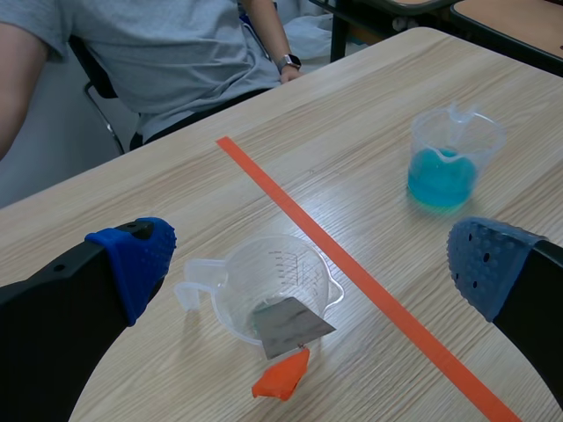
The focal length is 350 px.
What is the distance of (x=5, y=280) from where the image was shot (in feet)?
1.251

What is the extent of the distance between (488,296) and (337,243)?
301 mm

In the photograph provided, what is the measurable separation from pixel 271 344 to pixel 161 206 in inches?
11.19

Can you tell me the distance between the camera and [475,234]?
0.096 metres

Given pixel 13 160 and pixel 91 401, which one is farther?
pixel 13 160

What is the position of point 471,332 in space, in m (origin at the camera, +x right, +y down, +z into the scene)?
(0.176, 0.108, 0.322)

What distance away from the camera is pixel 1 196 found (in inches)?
27.89

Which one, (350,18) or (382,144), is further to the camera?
(350,18)

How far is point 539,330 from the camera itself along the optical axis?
0.081 metres

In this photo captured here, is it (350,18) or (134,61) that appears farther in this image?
(350,18)

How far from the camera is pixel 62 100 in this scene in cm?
82.0

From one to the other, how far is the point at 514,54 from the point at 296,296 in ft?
2.206

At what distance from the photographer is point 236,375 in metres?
0.308

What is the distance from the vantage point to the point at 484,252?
93 mm

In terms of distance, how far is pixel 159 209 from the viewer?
0.438m

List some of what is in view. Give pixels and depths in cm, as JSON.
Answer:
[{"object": "grey metal strip", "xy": [290, 324], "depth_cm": 24.6}]

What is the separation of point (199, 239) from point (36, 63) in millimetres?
538

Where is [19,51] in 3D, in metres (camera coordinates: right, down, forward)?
(-0.475, -0.300, 0.616)
